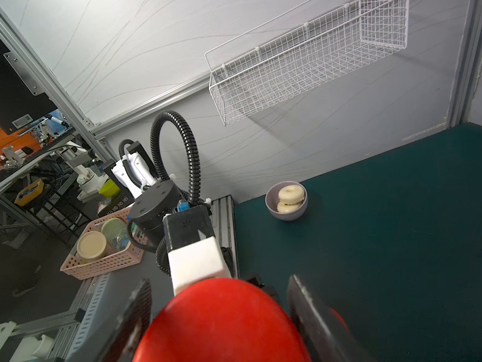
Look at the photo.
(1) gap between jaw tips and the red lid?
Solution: About 1.2 centimeters
